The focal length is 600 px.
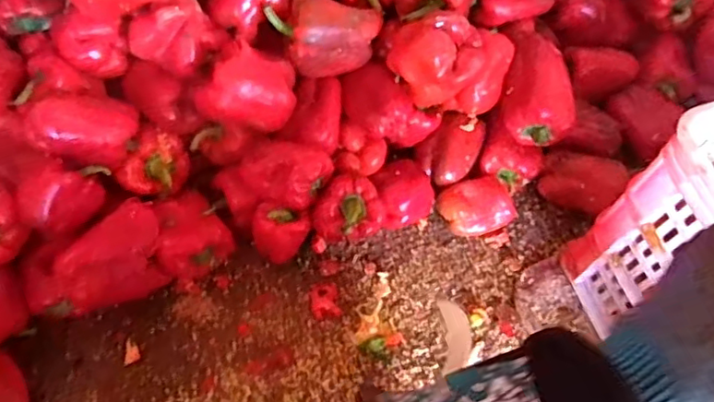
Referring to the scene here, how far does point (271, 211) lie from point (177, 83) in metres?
0.19

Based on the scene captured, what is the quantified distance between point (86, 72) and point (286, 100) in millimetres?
249

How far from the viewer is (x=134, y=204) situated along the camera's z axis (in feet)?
2.33

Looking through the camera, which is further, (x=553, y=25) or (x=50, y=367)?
(x=553, y=25)

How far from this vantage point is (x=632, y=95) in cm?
85.2

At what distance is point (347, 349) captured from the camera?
743 millimetres

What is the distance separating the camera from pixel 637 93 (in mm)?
854

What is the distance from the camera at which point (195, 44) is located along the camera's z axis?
2.297 ft

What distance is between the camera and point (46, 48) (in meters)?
0.73

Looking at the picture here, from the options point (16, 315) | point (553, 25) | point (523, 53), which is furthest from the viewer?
point (553, 25)

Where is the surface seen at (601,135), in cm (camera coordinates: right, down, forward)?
(32.6, -8.6, 80.0)

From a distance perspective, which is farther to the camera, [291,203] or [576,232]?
[576,232]

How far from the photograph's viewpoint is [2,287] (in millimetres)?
674

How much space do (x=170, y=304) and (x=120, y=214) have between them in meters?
0.14

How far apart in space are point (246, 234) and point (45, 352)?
27.6 centimetres

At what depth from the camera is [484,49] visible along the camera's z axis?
0.73 metres

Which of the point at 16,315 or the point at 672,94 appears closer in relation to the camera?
the point at 16,315

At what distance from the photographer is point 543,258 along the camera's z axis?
80.1 centimetres

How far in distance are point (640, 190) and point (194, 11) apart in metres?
0.52

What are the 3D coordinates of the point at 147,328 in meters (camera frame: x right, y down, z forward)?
(-0.259, 0.158, 0.743)

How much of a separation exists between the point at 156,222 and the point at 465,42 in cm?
42.2

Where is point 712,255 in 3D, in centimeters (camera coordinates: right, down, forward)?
(13.8, 2.1, 23.3)

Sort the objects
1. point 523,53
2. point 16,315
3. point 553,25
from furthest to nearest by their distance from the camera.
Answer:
1. point 553,25
2. point 523,53
3. point 16,315
